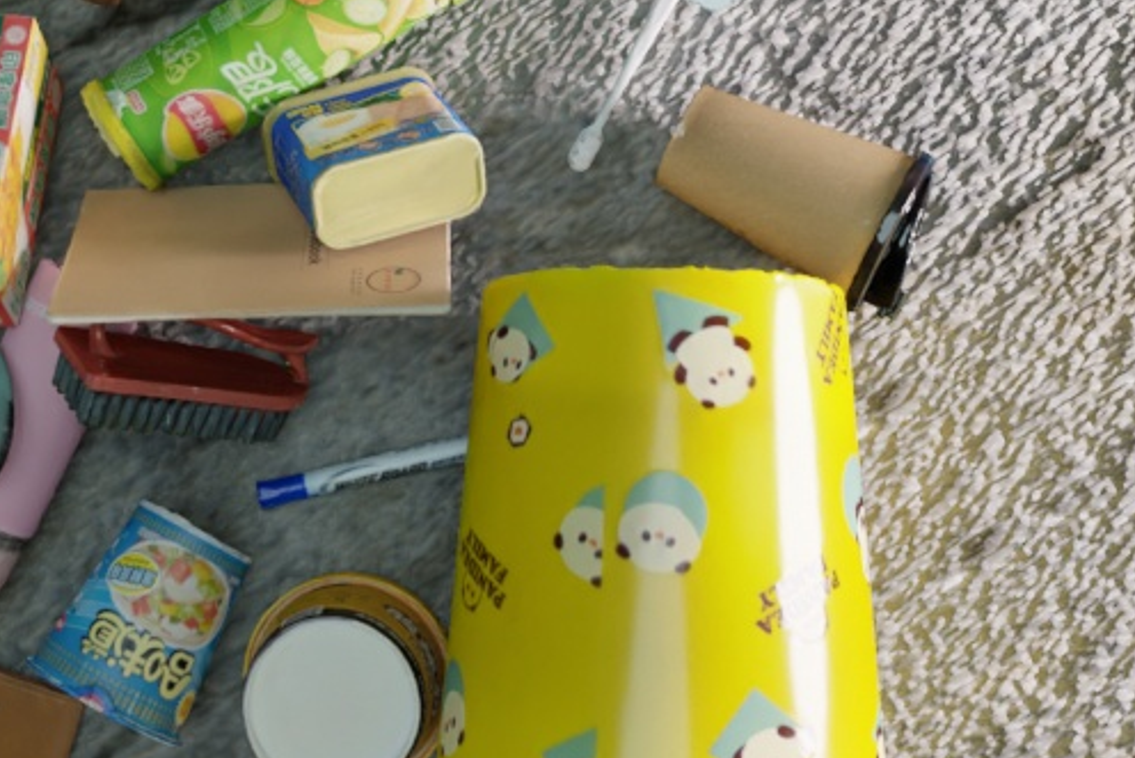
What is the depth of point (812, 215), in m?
1.071
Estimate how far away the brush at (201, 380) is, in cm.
114.2
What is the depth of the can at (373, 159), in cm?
113.4
